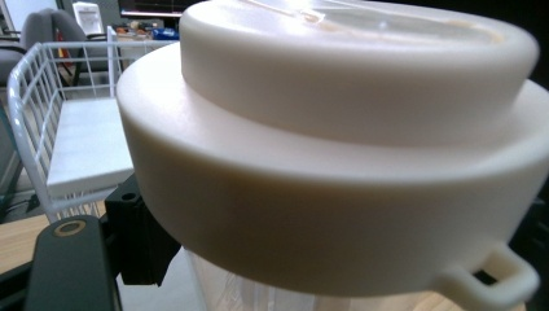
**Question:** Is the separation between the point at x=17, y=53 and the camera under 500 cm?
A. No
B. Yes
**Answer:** B

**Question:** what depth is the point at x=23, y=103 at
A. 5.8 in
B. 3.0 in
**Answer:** A

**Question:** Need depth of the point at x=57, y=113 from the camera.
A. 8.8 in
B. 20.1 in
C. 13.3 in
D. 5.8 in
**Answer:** A

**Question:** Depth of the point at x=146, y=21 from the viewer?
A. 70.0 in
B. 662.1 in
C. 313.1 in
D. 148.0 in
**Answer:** A

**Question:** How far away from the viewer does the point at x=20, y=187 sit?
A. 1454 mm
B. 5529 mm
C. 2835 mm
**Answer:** A

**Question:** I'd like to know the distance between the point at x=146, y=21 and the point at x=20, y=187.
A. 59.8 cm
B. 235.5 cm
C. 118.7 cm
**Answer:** C

